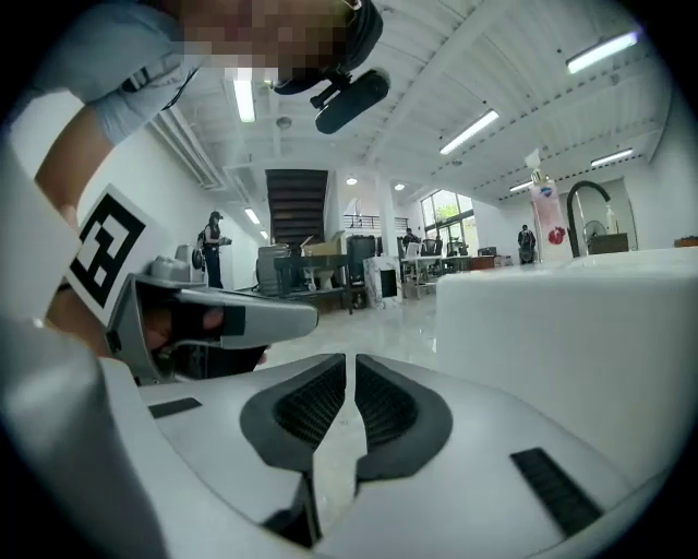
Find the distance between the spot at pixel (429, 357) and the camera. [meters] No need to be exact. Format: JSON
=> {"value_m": 0.9}
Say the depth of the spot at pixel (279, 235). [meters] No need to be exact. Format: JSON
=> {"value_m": 4.2}
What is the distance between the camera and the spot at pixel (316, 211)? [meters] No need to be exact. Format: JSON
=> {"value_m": 4.0}
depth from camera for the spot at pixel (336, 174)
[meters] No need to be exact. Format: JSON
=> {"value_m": 3.1}
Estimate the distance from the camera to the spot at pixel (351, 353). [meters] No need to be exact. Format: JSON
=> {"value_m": 1.1}
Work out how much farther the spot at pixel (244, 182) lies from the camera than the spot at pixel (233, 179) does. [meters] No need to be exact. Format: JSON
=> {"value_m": 0.4}
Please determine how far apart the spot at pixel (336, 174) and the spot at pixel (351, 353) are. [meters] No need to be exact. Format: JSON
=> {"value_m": 3.3}
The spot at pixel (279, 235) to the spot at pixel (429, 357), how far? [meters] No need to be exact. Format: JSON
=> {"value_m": 4.3}
